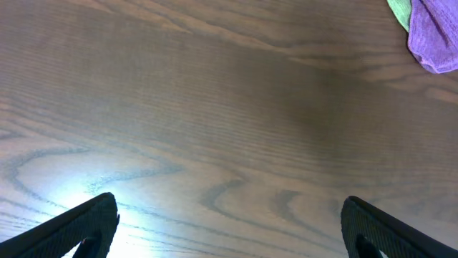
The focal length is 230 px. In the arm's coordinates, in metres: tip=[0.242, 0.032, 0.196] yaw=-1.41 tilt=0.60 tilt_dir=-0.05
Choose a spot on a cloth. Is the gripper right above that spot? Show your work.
Cloth: at (433, 34)
Spot straight below the gripper: (204, 180)
Gap right in the picture ~ 0.340 m
Gap up in the picture ~ 0.216 m
Picture right, in the arm's axes = (cos(yaw), sin(yaw)) = (cos(-1.41), sin(-1.41)) = (0.160, -0.987)
Picture up, in the arm's axes = (-sin(yaw), cos(yaw)) = (0.987, 0.160)
Move = gap right * picture right + gap up * picture up = 0.340 * (0.160, -0.987) + 0.216 * (0.987, 0.160) = (0.268, -0.301) m
Target = tip + move = (0.242, 0.032) + (0.268, -0.301) = (0.510, -0.269) m
Length of the move = sqrt(0.268**2 + (-0.301)**2) = 0.403 m
Lined up (within 0.02 m)? 0.403 >= 0.02, so no
